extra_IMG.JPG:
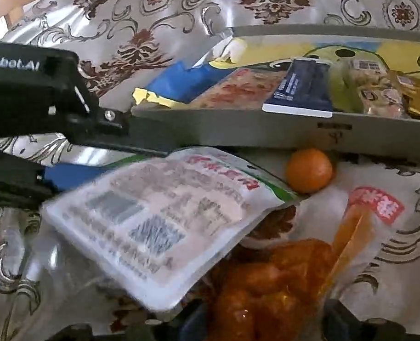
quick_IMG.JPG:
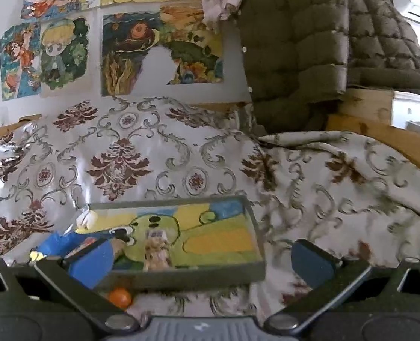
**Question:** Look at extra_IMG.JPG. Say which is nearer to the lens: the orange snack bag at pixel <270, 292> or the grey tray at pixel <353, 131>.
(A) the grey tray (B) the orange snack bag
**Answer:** (B) the orange snack bag

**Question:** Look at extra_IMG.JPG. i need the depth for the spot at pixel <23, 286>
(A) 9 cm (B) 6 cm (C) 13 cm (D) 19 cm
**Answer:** (D) 19 cm

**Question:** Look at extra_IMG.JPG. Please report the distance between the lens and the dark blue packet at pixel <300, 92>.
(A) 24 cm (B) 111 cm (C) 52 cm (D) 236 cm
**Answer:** (A) 24 cm

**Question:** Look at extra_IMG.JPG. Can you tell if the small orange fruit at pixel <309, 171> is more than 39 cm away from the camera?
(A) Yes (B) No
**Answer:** (B) No

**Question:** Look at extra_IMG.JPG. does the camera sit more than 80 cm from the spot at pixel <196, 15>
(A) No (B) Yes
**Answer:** (A) No

